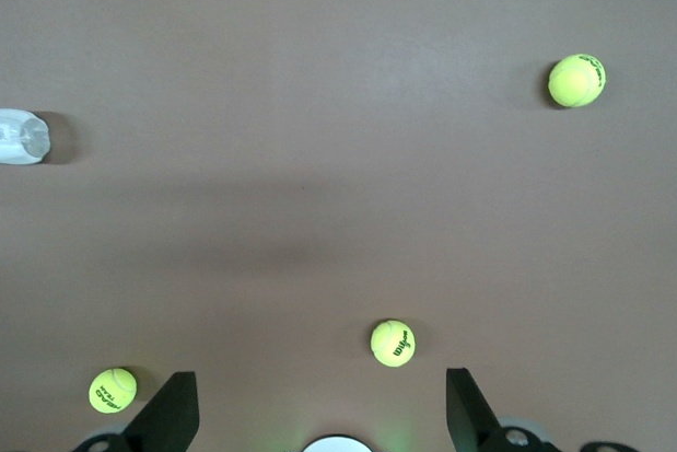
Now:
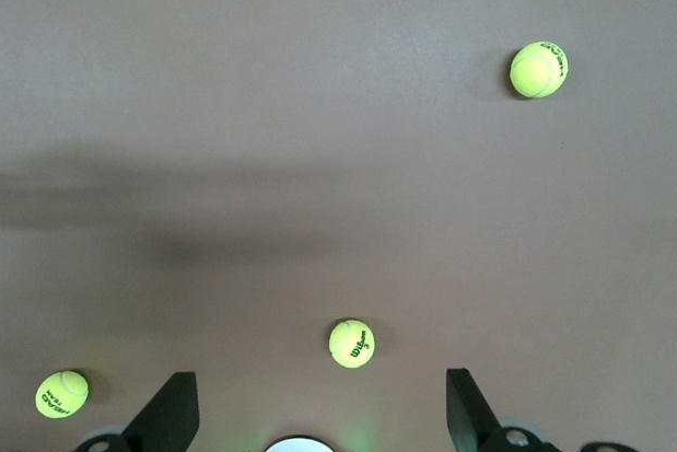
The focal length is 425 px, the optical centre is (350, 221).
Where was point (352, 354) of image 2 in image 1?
[395, 352]
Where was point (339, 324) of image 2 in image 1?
[381, 324]
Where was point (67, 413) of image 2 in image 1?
[118, 408]
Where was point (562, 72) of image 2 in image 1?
[600, 83]
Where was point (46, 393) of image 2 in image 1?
[100, 388]
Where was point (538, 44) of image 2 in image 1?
[577, 56]
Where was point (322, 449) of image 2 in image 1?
[359, 448]
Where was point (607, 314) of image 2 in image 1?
[642, 317]
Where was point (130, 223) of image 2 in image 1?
[182, 227]
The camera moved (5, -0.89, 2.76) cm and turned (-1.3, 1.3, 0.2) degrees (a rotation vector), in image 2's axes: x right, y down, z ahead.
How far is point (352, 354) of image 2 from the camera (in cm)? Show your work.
In image 1: (395, 352)
Lens distortion: small
Corrected for the turn = (395, 352) rotated by (1.3, -1.3, -0.2) degrees = (385, 341)
Parallax in x = 385 - 352 = 33 px
Pixels from centre = 385 - 350 = 35 px
Depth = (focal length * move right - pixels from centre * move ahead) / parallax = (425 * 5 - 35 * 2.76) / 33 = (2125 - 96.6) / 33 = 2028.4 / 33 = 61.5 cm
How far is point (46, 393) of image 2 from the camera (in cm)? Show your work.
In image 1: (100, 388)
Lens distortion: small
Corrected for the turn = (100, 388) rotated by (1.3, -1.3, -0.2) degrees = (90, 380)
Parallax in x = 90 - 46 = 44 px
Pixels from centre = 90 - 350 = -260 px
Depth = (focal length * move right - pixels from centre * move ahead) / parallax = (425 * 5 - (-260) * 2.76) / 44 = (2125 - (-717.6)) / 44 = 2842.6 / 44 = 64.6 cm
